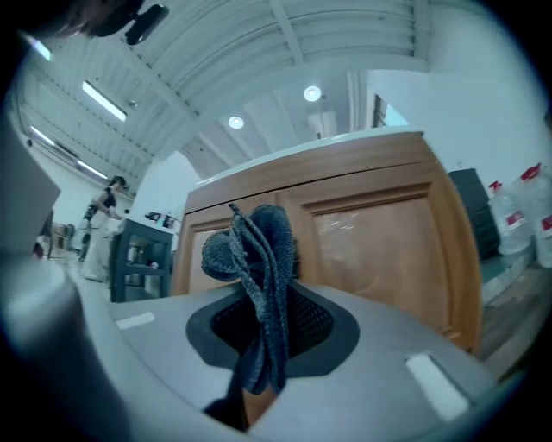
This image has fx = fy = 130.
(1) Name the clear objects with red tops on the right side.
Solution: Large plastic bottles
(2) Range to the cloth at (256, 260) (meters)? Roughly is fine.
Solution: 0.10 m.
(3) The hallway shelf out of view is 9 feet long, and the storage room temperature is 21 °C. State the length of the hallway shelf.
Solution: 9 feet
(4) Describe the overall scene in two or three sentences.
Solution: A wide, round-edged view shows a bunched dark blue cloth in front of a wooden cabinet with panelled doors. Large clear bottles stand on the right, and a person is in the background on the left near a dark shelved unit. Overhead is a high white ceiling with beams and lights.
(5) Between the cabinet at (372, 224) and the cloth at (256, 260), how far is it (meters)? Roughly is fine.
Solution: 0.15 m.
(6) How far apart are pixel (281, 237) and pixel (300, 198) in real space, point to point (meters)? Roughly is fine.
Solution: 0.11 m.
(7) Looking at this photo, what's the depth of pixel (255, 178) (meters)? Roughly is fine.
Solution: 0.25 m.
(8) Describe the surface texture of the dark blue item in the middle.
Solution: It looks woven and fuzzy, with folds and creases.
